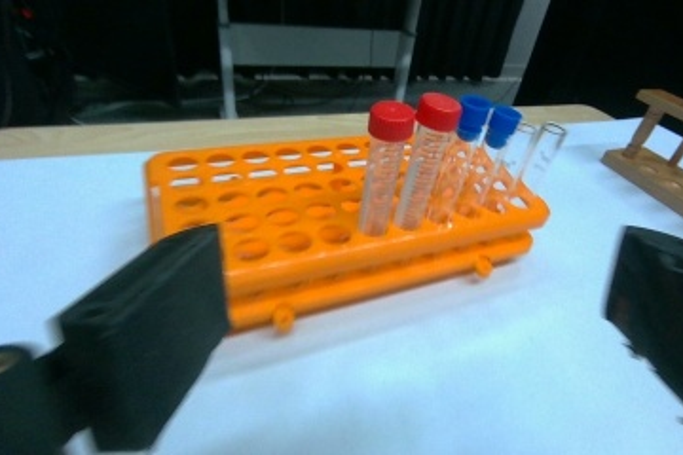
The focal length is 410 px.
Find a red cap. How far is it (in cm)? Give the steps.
Pixel: (389, 112)
Endpoints: (369, 121), (412, 121)
Apparent size = 412 − 369 = 43 px
Physical size ≈ 2.1 cm
Depth = focal length × physical size / apparent size = 410 × 2.1 / 43 = 20.0 cm
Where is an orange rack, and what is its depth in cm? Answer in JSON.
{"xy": [276, 190], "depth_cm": 25.4}
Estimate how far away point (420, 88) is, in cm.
236.3
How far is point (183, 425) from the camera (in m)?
0.183
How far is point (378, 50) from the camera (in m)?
1.784
